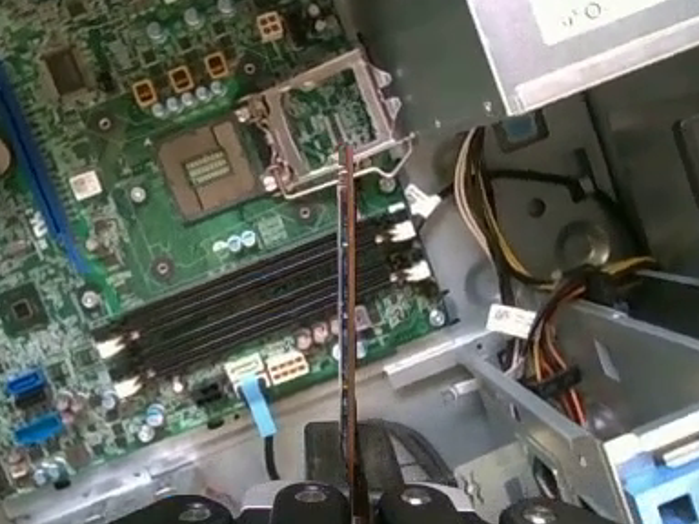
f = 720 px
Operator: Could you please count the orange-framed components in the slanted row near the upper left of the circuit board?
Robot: There are three orange-framed components in the row.
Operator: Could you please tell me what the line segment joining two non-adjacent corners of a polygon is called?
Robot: It is called a diagonal.
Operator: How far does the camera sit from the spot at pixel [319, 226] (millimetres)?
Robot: 358 mm
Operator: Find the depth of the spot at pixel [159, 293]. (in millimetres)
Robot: 349 mm
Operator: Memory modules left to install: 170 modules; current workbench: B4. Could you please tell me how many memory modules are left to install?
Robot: There are 170 modules left to install.
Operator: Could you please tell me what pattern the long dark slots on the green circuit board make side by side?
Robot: Parallel stripes
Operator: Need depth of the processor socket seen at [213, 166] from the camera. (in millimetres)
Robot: 347 mm
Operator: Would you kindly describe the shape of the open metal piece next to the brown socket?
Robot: It is a roughly rectangular frame with an open middle.
